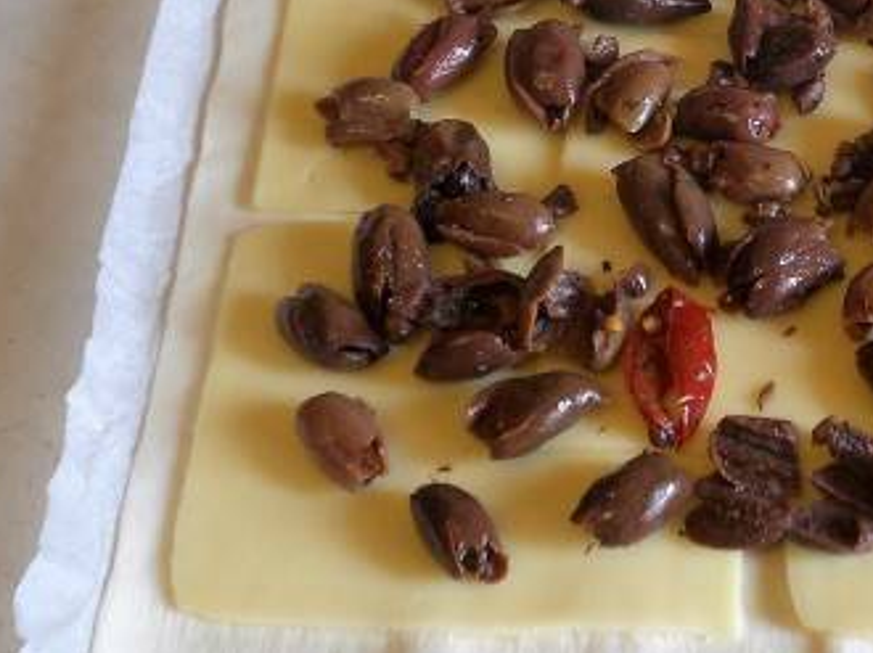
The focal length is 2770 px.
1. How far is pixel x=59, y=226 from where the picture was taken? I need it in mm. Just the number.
554
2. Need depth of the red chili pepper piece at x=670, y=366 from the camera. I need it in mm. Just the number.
507
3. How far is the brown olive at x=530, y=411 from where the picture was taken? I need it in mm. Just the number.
499
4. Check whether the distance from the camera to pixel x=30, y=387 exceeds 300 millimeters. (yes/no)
yes
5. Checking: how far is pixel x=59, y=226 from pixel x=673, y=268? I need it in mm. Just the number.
127
